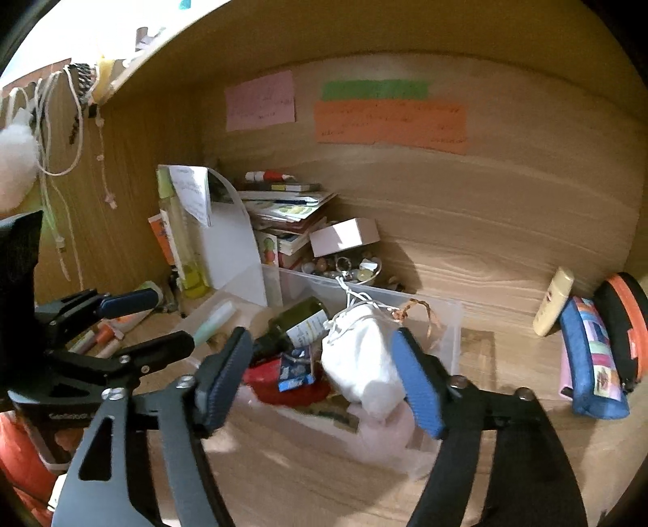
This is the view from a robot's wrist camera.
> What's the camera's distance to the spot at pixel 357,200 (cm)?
Approx. 35 cm
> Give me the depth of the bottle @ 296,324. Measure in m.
Approx. 0.22 m
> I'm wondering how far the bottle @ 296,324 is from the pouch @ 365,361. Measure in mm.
Approx. 74 mm
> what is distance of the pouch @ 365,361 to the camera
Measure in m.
Approx. 0.17 m
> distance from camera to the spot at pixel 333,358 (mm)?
Approx. 191 mm
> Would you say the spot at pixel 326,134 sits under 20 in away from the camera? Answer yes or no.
Yes
